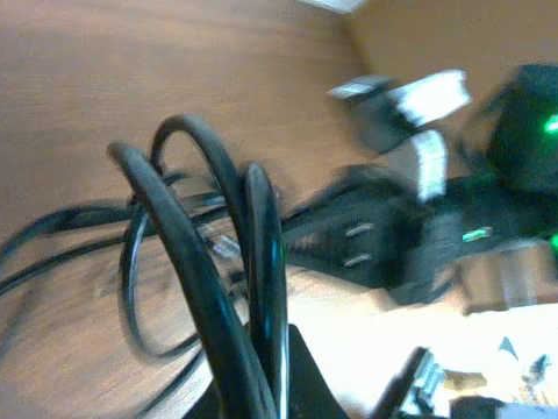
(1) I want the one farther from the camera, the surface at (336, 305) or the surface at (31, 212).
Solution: The surface at (336, 305).
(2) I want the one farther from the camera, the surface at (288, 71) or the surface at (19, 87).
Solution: The surface at (288, 71).
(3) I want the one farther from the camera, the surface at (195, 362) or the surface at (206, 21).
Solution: The surface at (206, 21).
